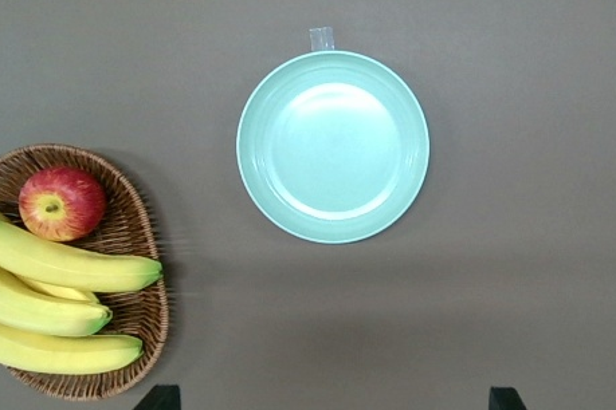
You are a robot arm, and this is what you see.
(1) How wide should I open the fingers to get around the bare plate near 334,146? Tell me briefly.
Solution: That'd be about 20.0 cm.
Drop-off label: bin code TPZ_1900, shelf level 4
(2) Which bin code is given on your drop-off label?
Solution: The bin code is TPZ_1900.
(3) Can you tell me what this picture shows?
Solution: A light turquoise plate sits on a grey surface, with a wicker basket holding bananas and a red apple to the left and dark gripper tips at the bottom edge.
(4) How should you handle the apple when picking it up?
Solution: Grip it gently around its sides so it doesn't bruise.
